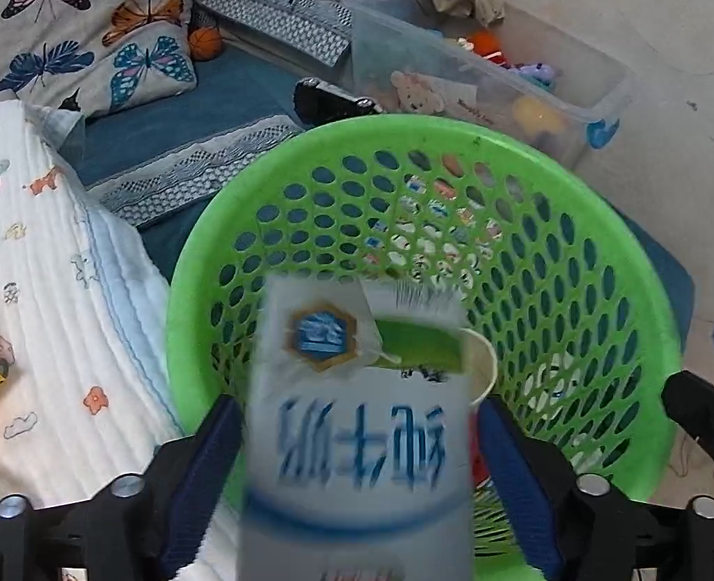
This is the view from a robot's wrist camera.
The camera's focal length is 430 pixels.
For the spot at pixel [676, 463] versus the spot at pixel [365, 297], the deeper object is the spot at pixel [676, 463].
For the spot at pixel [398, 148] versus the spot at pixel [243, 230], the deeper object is the spot at pixel [398, 148].
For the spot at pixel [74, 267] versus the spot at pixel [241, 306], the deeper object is the spot at pixel [241, 306].
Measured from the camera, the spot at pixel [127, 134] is 72 cm away.
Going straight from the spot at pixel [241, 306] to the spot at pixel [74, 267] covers 10 cm.
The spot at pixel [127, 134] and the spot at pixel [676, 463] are 146 cm apart.
